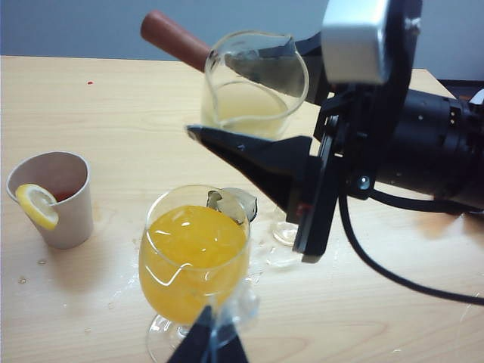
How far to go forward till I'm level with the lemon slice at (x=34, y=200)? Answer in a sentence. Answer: The fingertips would draw even with the lemon slice at (x=34, y=200) after a forward move of 0.196 meters.
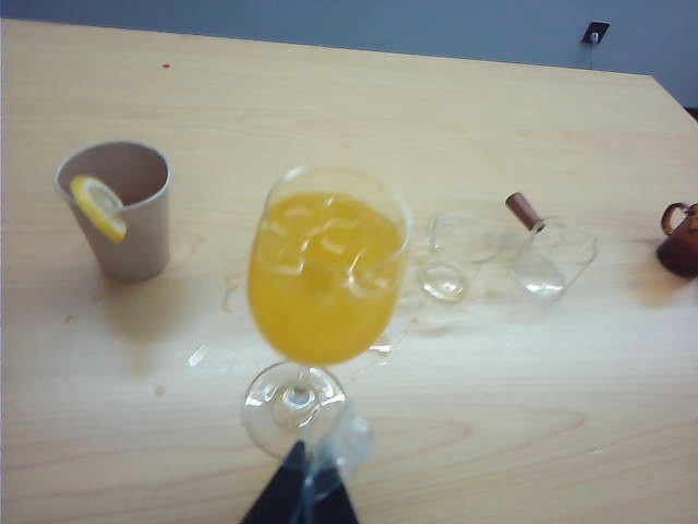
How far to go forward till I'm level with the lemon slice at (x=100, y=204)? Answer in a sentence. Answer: The fingertips would draw even with the lemon slice at (x=100, y=204) after a forward move of 0.226 meters.
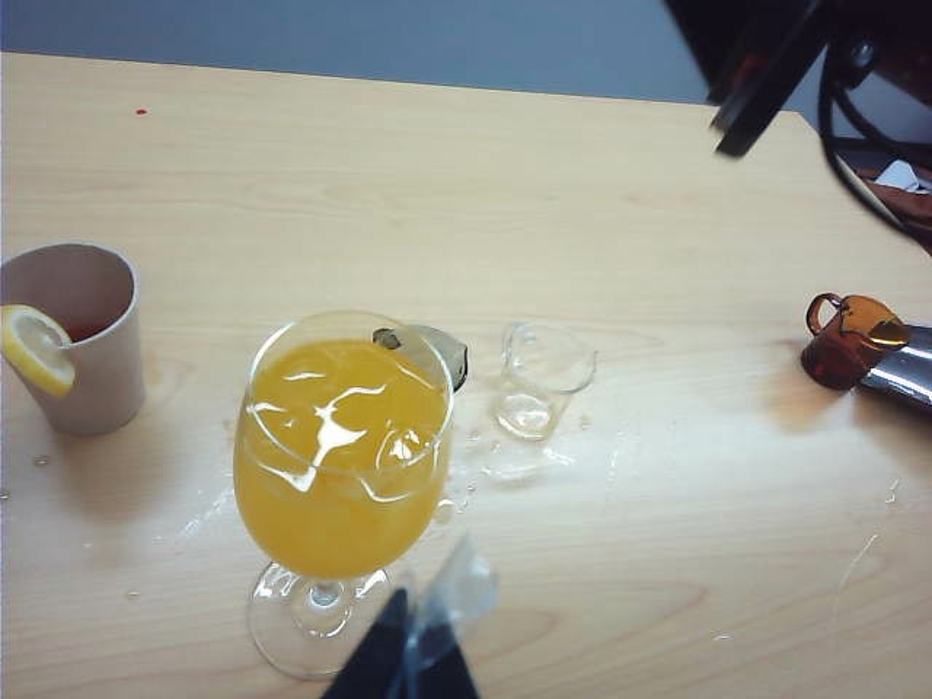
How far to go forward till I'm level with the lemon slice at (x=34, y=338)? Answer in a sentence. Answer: The fingertips would draw even with the lemon slice at (x=34, y=338) after a forward move of 0.202 meters.
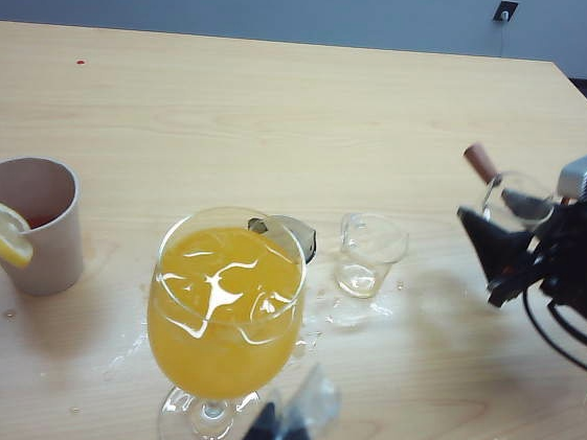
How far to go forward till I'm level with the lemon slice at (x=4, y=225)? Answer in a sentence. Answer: The fingertips would draw even with the lemon slice at (x=4, y=225) after a forward move of 0.201 meters.
